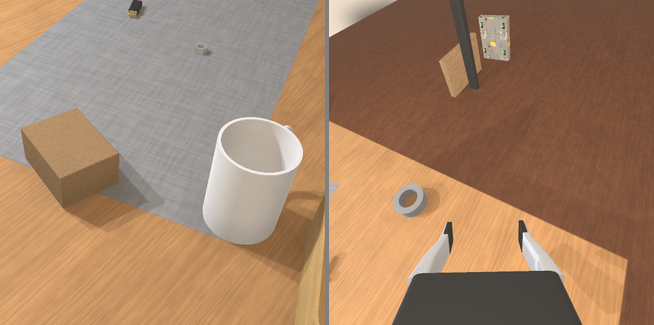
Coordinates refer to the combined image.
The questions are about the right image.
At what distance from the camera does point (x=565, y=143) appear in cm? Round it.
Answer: 131 cm
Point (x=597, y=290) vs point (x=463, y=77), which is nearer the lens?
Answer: point (x=597, y=290)
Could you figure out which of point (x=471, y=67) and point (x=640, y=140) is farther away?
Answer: point (x=471, y=67)
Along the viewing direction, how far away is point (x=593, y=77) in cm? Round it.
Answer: 170 cm
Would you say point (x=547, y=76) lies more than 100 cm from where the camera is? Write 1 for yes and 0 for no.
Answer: 1
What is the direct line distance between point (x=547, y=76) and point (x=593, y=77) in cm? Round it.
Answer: 41 cm
